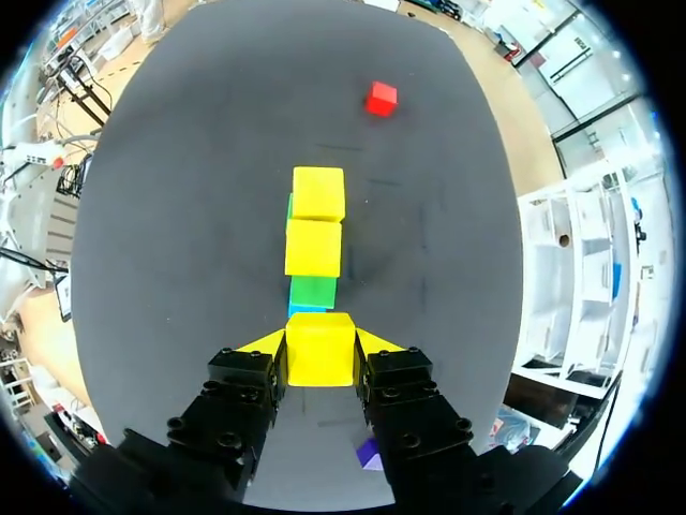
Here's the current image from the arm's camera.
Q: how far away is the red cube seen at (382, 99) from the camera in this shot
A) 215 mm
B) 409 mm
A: A
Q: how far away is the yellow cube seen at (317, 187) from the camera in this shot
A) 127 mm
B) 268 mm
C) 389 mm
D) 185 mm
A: A
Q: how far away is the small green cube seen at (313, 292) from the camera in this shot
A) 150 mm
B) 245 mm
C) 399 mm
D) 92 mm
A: A
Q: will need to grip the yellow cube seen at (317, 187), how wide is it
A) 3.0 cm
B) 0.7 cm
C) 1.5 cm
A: A
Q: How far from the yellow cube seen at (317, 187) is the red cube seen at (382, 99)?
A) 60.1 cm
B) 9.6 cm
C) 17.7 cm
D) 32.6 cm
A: C
